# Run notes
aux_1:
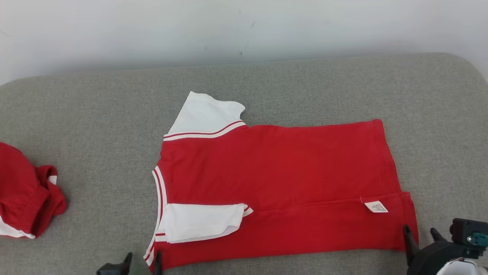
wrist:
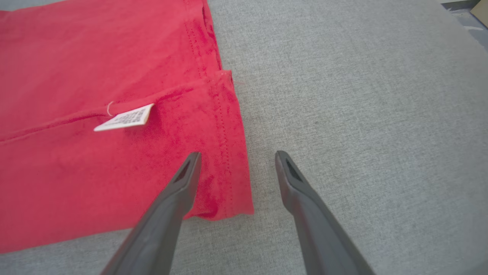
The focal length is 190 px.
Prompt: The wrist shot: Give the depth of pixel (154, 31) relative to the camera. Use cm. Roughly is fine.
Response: 17

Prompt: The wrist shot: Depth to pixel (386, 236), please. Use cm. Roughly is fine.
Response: 12

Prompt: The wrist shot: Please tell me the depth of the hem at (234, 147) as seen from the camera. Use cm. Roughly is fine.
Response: 13

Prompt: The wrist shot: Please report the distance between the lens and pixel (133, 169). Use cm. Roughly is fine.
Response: 13

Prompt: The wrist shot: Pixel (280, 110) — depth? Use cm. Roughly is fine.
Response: 14

